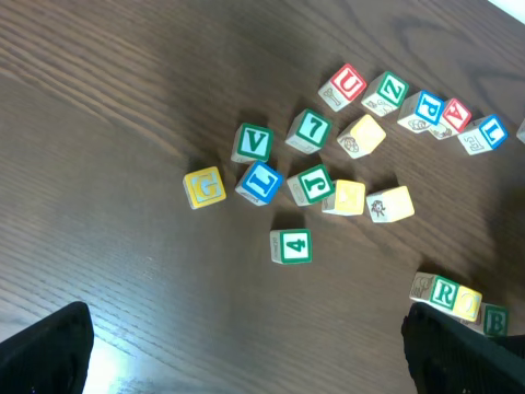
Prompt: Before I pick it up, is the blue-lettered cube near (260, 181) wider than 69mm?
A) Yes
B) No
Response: B)

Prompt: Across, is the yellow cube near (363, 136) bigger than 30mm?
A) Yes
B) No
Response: A)

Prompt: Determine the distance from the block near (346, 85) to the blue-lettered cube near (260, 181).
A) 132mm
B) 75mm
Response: A)

